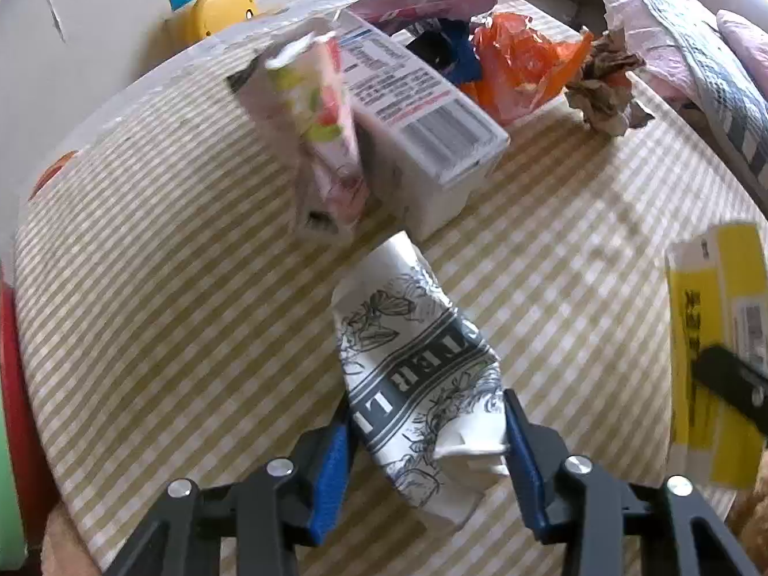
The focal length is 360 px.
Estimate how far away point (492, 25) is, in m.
0.156
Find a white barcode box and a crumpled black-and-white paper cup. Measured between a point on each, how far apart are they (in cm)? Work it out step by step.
White barcode box: at (423, 115), depth ~ 11.2 cm
Crumpled black-and-white paper cup: at (417, 375), depth ~ 10.6 cm
Difference across the image ~ 8.8 cm
Depth difference = 11.2 - 10.6 = 0.6 cm
Total distance = sqrt(difference across the image**2 + depth difference**2) = sqrt(8.8**2 + 0.6**2) = 8.8 cm
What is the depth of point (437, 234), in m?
0.161
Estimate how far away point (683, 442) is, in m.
0.114
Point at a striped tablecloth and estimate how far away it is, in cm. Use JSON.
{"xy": [174, 315], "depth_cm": 12.8}
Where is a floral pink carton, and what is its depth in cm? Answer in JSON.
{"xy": [318, 115], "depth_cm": 8.6}
